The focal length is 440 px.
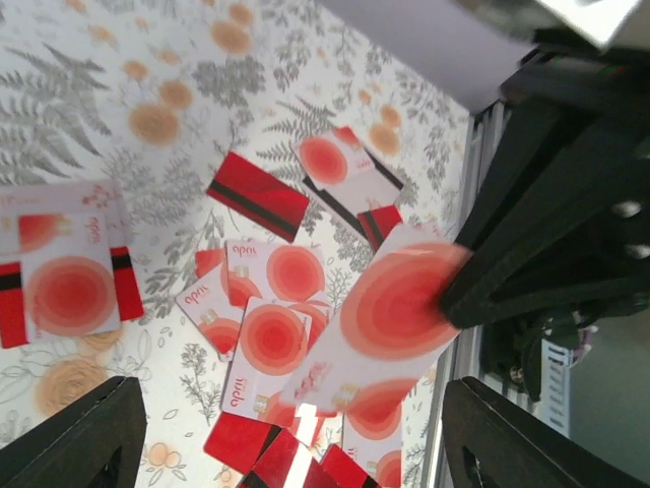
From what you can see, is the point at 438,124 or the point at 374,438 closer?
the point at 374,438

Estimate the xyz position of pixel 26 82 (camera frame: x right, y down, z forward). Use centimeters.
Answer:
(-22.7, -12.3, 31.4)

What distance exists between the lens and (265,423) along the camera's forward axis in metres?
0.306

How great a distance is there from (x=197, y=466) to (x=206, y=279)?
12.6 centimetres

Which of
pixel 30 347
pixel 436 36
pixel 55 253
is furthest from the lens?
pixel 436 36

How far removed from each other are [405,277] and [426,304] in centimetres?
1.5

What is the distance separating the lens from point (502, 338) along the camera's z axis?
44.4 centimetres

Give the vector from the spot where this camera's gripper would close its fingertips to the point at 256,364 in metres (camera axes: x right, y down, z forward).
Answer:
(-0.044, 0.053, 0.222)

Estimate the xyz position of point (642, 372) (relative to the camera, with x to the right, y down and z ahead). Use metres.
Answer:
(0.380, 0.155, 0.559)

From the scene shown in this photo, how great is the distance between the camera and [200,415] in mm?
287

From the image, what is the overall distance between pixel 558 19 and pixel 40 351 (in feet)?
0.980

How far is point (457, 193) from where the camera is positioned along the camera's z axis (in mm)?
525

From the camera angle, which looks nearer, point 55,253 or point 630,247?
point 630,247

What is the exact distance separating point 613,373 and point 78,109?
617mm

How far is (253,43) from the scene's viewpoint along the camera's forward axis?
0.455m

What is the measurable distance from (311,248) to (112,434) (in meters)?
0.312

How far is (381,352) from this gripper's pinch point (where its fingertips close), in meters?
0.072

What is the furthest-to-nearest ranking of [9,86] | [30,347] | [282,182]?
[282,182] > [9,86] > [30,347]

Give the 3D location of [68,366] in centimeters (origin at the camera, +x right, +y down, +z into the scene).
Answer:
(-15.8, 7.6, 25.8)

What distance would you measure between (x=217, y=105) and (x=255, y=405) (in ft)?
0.863

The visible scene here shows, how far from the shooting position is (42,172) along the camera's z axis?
0.294 meters

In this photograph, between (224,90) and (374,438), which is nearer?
(374,438)

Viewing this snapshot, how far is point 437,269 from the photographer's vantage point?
0.502 ft

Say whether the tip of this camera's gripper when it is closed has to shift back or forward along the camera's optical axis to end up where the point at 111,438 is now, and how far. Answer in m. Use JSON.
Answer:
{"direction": "back", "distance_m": 0.018}

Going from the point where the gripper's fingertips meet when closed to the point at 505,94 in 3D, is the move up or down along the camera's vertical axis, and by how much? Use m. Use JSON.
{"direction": "up", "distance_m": 0.092}

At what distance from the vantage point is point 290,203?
1.295 ft

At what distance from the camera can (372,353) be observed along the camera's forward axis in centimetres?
16.1
